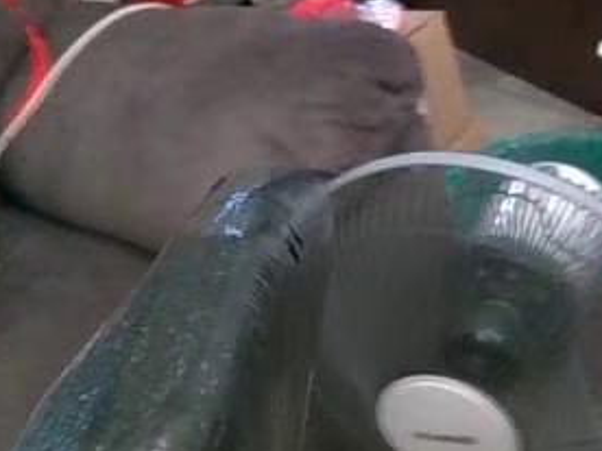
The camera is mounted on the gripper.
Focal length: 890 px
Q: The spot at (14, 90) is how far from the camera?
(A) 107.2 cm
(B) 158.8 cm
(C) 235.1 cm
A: (A) 107.2 cm
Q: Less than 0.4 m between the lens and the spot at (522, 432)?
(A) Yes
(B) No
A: (B) No
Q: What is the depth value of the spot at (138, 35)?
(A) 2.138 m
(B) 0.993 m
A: (B) 0.993 m
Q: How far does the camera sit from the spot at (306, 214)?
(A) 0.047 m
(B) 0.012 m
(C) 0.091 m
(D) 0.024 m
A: (C) 0.091 m
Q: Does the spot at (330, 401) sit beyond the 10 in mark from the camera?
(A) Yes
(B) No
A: (A) Yes
